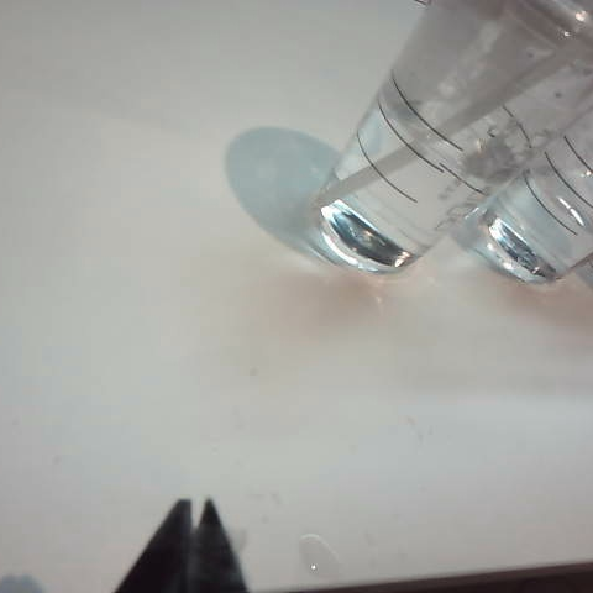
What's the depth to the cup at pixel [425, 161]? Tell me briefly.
24.5 centimeters from the camera.
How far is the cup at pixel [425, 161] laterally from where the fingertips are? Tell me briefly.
It comes to 8.4 centimeters to the right.
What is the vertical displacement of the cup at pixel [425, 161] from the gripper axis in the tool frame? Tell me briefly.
A correction of 1.3 centimeters up.
